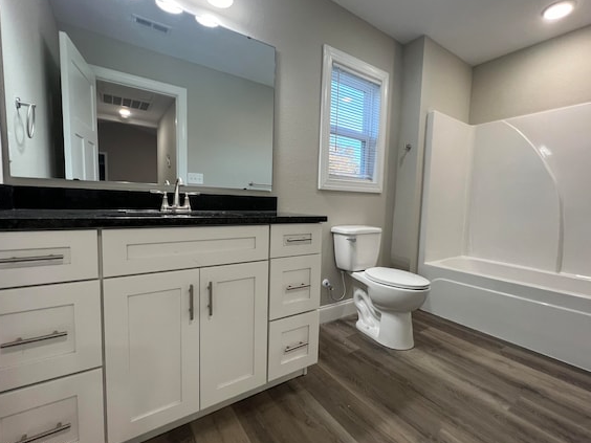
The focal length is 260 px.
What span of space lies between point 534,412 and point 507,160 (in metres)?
2.08

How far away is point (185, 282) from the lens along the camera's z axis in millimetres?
1005

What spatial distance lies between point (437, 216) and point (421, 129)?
0.81 meters

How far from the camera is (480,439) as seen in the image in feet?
3.46

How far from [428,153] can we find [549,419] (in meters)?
1.90

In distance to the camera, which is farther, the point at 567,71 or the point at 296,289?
the point at 567,71

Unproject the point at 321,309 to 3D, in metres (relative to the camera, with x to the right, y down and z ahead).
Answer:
(0.21, 0.70, 2.06)

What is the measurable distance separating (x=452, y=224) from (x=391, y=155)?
95cm

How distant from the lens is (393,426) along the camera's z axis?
3.67ft

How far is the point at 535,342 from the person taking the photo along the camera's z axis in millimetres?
1671

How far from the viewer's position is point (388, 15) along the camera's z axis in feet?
6.50

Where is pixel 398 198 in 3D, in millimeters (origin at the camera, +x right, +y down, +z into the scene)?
(975, -218, 2400)

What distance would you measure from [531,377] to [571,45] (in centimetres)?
260

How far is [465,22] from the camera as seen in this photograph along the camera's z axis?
6.59 ft

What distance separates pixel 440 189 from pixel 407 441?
6.66 ft

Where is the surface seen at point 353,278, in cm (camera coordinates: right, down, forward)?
(48, 46, 209)

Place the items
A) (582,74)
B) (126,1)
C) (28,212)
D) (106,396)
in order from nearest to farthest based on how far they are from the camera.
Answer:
1. (106,396)
2. (28,212)
3. (126,1)
4. (582,74)

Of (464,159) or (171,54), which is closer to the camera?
(171,54)

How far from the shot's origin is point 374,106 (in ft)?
7.38

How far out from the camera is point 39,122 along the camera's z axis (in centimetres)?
119

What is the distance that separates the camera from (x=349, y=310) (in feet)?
7.29

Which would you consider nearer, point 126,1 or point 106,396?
point 106,396

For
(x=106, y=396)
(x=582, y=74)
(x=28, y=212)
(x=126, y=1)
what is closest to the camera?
(x=106, y=396)
